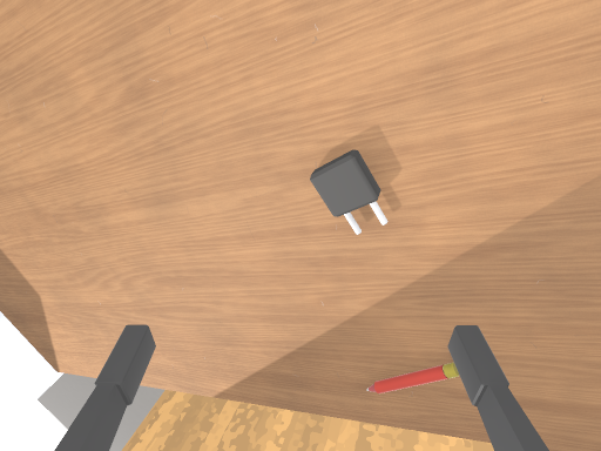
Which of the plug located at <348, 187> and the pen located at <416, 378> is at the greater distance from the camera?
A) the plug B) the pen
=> B
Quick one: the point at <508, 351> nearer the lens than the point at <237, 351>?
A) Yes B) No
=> A
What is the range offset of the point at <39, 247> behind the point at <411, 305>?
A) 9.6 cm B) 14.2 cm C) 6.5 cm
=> B
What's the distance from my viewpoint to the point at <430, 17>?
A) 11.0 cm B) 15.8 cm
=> B
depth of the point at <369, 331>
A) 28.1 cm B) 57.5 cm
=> A
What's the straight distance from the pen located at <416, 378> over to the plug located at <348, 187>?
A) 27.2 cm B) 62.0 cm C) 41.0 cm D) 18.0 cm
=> D
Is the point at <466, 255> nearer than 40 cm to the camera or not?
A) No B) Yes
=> B
